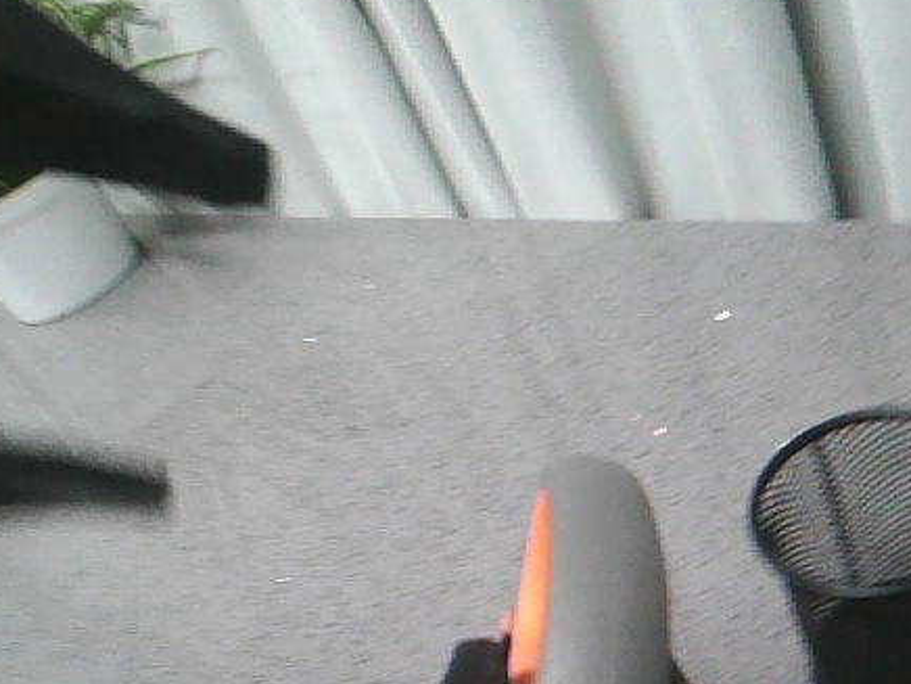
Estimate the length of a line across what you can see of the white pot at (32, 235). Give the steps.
Real span ≈ 12.9 cm
Edges: (8, 195), (64, 317)
Span in pixels = √((64 - 8)² + (317 - 195)²) = 134 px
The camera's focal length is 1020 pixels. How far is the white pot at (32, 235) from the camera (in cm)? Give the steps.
Distance from the camera = focal length × real span / span in pixels = 1020 × 12.9 / 134 = 98.2 cm
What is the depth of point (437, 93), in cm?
78.0
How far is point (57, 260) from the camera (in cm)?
102.2
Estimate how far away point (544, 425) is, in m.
0.619
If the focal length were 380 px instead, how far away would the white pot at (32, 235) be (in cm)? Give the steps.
Distance from the camera = focal length × real span / span in pixels = 380 × 12.9 / 134 = 36.6 cm
